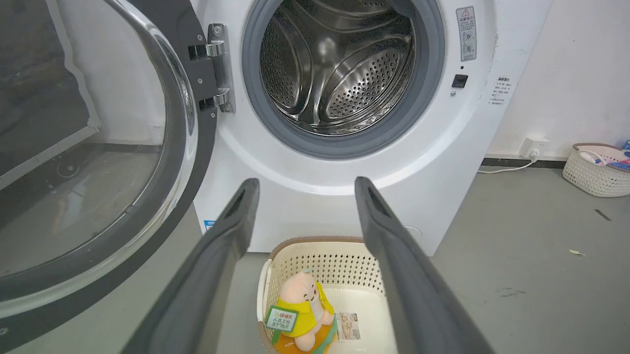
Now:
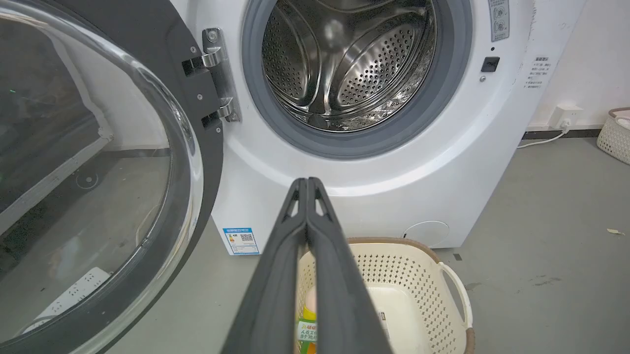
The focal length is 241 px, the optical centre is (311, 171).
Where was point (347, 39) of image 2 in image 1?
[338, 56]
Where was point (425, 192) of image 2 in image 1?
[401, 196]
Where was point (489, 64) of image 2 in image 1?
[459, 81]
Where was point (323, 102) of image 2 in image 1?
[312, 112]
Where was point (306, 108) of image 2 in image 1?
[296, 117]
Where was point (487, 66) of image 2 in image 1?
[457, 83]
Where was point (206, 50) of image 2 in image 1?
[210, 42]
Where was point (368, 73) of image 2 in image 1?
[356, 90]
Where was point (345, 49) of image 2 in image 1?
[336, 65]
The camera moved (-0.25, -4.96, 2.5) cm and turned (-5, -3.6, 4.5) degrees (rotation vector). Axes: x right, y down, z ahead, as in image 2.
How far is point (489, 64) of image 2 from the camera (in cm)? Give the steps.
Same point in image 1: (459, 81)
Lens distortion: too large to triangulate
Estimated depth ≈ 35.0 cm
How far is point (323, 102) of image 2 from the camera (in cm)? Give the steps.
Same point in image 1: (312, 112)
Lens distortion: small
Corrected for the turn = (312, 112) rotated by (5, 3.6, -4.5) degrees = (322, 89)
Shift in y = 89 − 102 = -13 px
Pixels from centre = 89 − 171 = -82 px
Depth = (focal length × move down − pixels from centre × move ahead) ÷ shift = (241 × (-4.96) − (-82) × 2.5) ÷ (-13) = (-1195.36 − (-205)) ÷ (-13) = -990.36 ÷ (-13) = 76.2 cm
